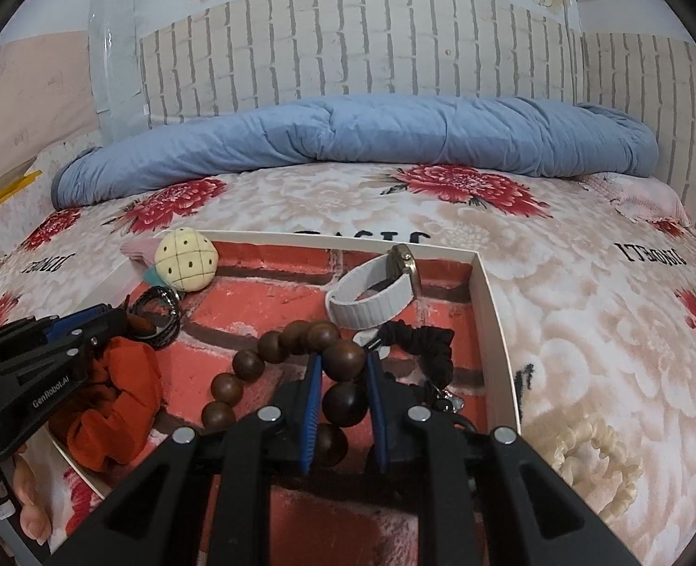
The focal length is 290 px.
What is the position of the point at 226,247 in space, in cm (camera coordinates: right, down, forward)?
(-11.9, -3.5, 26.3)

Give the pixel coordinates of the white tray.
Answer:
[494, 315]

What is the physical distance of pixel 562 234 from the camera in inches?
11.78

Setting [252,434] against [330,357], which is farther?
[330,357]

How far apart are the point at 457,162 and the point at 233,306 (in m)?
0.541

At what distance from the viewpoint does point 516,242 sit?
0.883ft

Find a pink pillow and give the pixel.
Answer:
(643, 199)

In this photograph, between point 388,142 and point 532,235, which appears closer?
point 532,235

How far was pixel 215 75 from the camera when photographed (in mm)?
759

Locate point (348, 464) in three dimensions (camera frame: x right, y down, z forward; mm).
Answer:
(1, 90, 121)

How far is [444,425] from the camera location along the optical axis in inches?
2.72

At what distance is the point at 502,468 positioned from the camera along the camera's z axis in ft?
0.166

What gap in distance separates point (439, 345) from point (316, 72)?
994mm

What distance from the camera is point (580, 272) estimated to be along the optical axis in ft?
0.747

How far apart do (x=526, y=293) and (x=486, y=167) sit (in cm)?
45.0

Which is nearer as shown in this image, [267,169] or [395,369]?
[395,369]

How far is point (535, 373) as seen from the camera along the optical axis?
154 millimetres

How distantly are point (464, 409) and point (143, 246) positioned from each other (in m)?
0.302

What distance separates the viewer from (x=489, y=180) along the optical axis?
1.559 ft

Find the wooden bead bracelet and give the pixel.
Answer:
[344,359]
